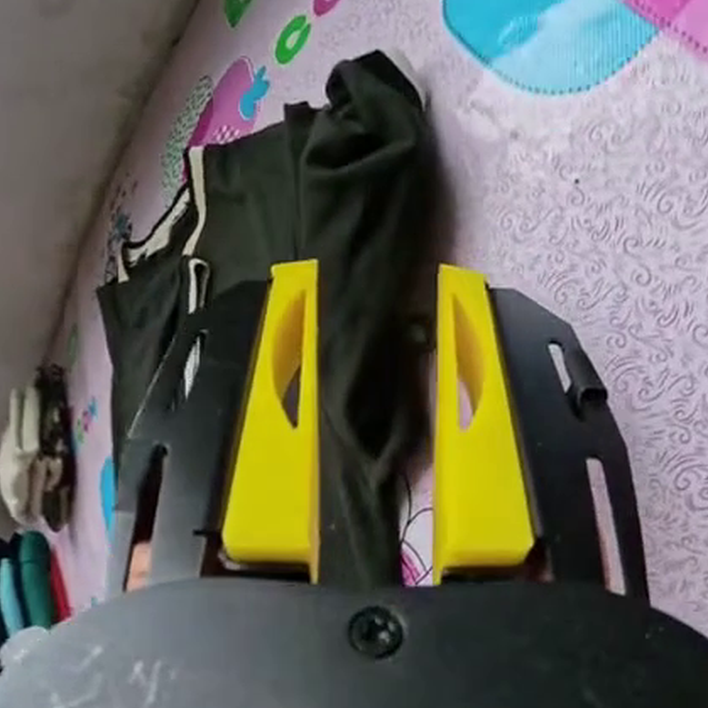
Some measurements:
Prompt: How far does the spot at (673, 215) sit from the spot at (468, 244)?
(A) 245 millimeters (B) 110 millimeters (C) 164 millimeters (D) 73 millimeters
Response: B

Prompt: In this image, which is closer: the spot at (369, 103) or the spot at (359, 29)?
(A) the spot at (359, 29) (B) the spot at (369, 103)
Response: B

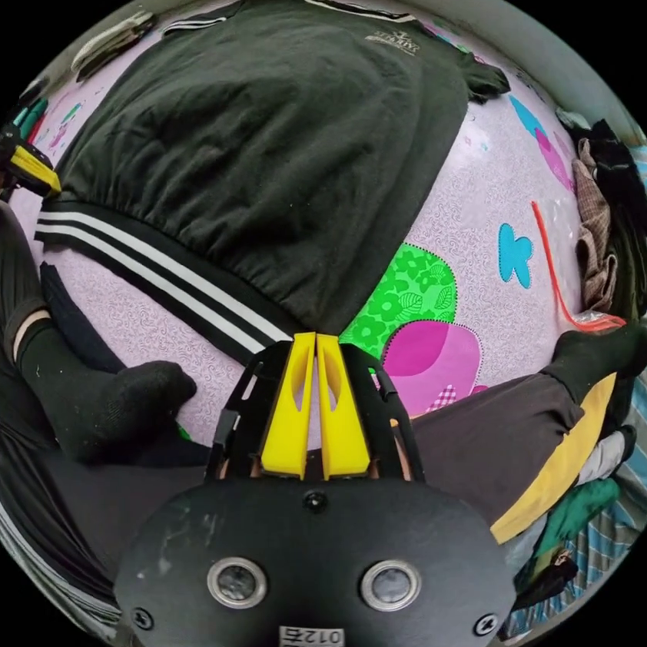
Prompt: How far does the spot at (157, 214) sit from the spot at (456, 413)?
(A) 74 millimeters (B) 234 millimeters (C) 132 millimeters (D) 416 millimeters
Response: D

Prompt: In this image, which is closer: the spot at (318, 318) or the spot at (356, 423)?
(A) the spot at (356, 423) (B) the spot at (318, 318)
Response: A

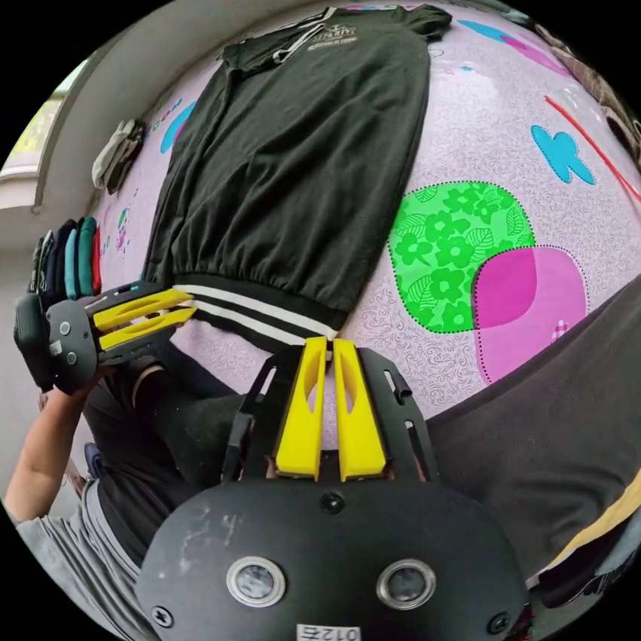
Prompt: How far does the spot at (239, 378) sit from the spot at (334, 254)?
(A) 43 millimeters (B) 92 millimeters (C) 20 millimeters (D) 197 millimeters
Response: D

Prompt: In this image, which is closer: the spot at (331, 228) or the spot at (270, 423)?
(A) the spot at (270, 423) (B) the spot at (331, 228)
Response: A

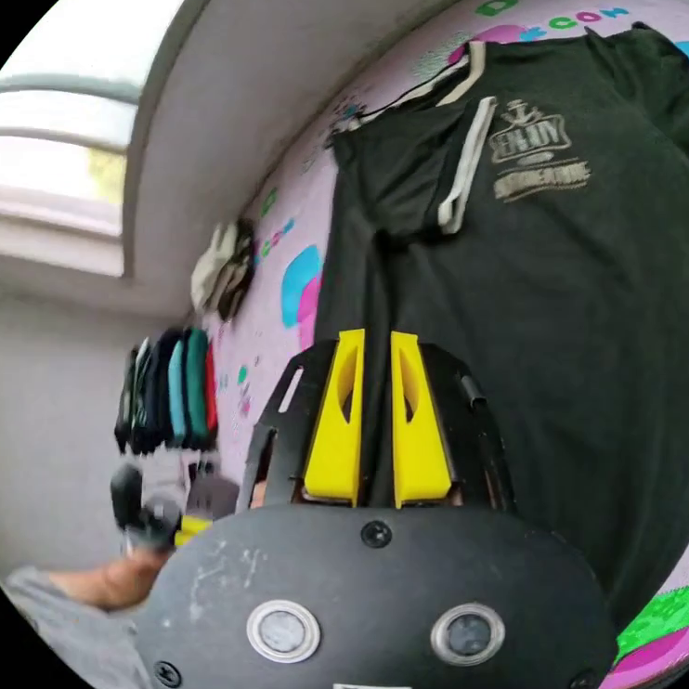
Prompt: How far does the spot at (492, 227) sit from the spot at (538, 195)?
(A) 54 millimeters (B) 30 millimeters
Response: A

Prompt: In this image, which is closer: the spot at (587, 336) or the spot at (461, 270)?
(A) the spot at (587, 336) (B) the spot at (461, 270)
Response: A

